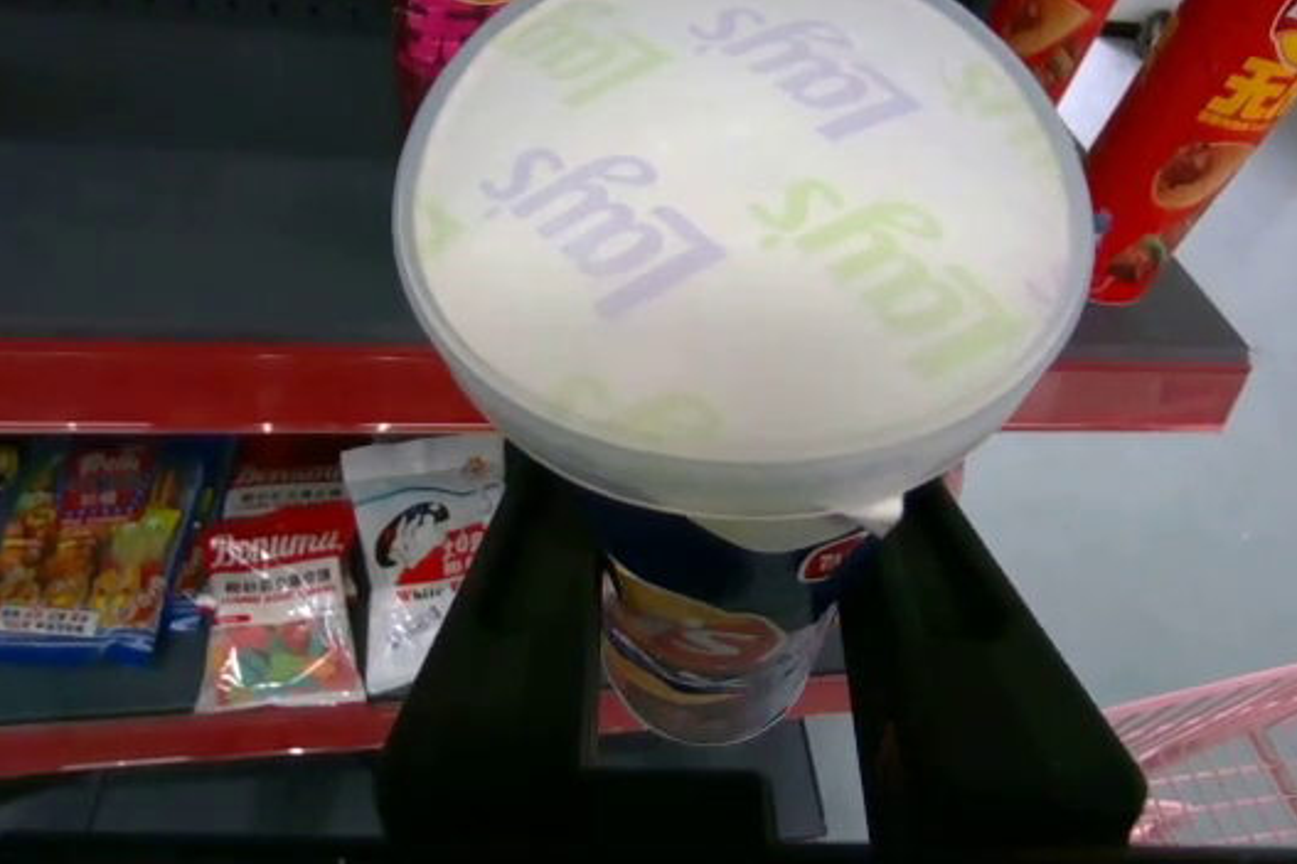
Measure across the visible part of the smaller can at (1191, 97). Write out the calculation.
Physical size ~ 6.1 cm
Opposite edges: (1148, 62), (1254, 147)
Size in pixels = sqrt((1254 - 1148)**2 + (147 - 62)**2) = 136 px
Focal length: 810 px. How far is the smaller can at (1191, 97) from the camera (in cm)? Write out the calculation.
Depth = focal length * physical size / size in pixels = 810 * 6.1 / 136 = 36.3 cm
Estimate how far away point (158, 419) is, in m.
0.34
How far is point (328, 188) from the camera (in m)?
0.42
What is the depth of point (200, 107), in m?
0.45
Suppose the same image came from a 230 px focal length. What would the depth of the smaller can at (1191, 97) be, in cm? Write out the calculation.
Depth = focal length * physical size / size in pixels = 230 * 6.1 / 136 = 10.3 cm
